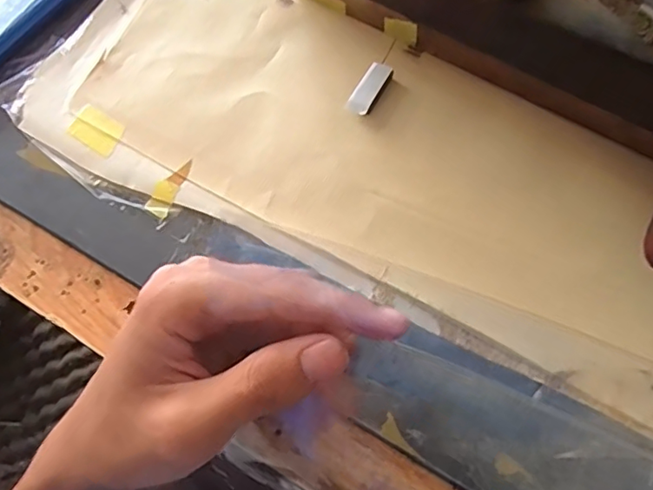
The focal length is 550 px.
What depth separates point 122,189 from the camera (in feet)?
0.938

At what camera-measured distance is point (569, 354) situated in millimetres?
252

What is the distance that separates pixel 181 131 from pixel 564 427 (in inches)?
9.37

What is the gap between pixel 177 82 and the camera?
12.08 inches

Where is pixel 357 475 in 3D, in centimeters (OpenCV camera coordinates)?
(1.3, 10.1, 23.9)

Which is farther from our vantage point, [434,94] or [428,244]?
[434,94]

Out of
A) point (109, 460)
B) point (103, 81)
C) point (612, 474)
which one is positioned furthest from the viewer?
point (103, 81)

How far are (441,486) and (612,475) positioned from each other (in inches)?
2.89

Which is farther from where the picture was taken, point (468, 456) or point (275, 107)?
point (275, 107)

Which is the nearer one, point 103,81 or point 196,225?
point 196,225

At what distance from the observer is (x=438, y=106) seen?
298 mm

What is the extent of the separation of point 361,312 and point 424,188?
0.396 ft

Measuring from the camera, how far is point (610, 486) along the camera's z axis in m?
0.235

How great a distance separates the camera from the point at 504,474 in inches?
9.30

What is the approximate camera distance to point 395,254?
0.879 ft

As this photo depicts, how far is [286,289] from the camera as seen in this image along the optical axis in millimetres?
179

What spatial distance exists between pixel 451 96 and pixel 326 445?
0.193 meters

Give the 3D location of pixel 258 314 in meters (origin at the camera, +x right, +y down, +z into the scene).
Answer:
(-0.022, 0.023, 0.180)

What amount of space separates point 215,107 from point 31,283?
0.131 meters

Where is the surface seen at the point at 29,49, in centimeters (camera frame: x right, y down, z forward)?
(-17.1, -11.2, 31.6)

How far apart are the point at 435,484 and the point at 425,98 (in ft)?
0.638

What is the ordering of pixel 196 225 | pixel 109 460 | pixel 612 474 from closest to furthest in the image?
1. pixel 109 460
2. pixel 612 474
3. pixel 196 225

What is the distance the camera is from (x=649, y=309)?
25.5 cm
